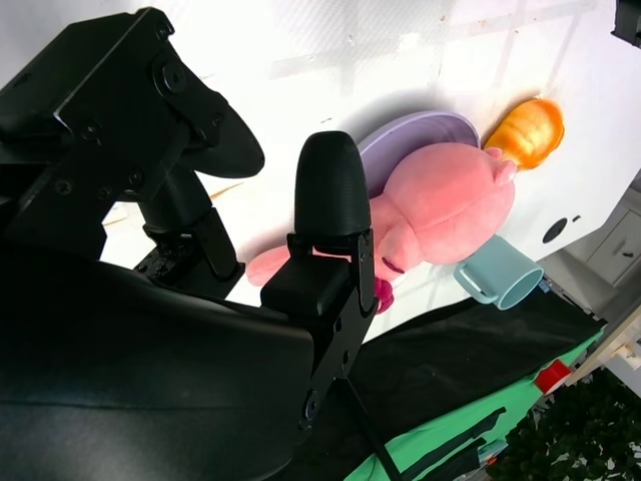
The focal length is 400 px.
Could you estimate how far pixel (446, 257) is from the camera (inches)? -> 13.2
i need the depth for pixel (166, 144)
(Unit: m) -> 0.086
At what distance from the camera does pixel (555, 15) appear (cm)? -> 36.6
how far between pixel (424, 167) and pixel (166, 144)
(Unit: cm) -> 27.0
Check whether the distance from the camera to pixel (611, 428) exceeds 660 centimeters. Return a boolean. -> false
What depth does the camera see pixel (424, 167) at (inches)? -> 12.8
